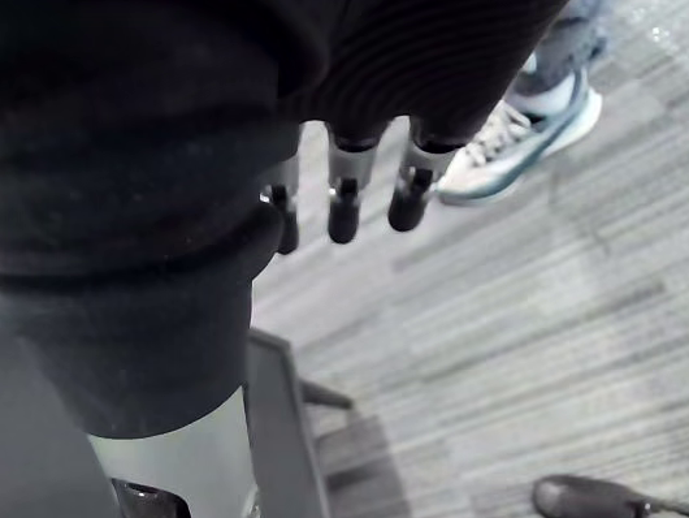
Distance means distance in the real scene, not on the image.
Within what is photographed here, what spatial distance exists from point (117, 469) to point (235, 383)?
27 mm

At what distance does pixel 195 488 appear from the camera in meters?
0.07

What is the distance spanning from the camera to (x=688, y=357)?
521 mm

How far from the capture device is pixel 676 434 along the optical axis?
1.640 ft

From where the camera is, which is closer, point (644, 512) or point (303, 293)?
point (644, 512)

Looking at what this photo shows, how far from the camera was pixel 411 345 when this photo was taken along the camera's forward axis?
703mm

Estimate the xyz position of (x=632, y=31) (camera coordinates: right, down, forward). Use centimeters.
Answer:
(47.1, -37.1, 70.5)

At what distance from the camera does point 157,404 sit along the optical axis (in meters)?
0.06

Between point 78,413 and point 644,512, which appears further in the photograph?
point 644,512

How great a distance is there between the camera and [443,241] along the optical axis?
744mm

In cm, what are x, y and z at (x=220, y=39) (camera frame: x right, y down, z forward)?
(-1.5, -2.6, 4.7)

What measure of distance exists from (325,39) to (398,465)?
70.1 centimetres

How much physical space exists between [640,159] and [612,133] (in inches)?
2.44

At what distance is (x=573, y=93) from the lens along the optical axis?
67.3cm

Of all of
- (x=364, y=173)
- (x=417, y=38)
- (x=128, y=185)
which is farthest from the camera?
(x=364, y=173)

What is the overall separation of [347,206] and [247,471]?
0.11 meters

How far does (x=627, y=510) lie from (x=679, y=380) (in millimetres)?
173

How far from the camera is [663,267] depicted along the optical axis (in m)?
0.57

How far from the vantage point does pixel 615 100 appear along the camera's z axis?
2.236 feet

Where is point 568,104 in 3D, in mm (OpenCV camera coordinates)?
(357, -245, 681)

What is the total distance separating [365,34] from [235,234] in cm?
3.8

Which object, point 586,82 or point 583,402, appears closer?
point 583,402

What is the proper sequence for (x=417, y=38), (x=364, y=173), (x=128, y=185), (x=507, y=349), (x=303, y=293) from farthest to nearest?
(x=303, y=293), (x=507, y=349), (x=364, y=173), (x=417, y=38), (x=128, y=185)
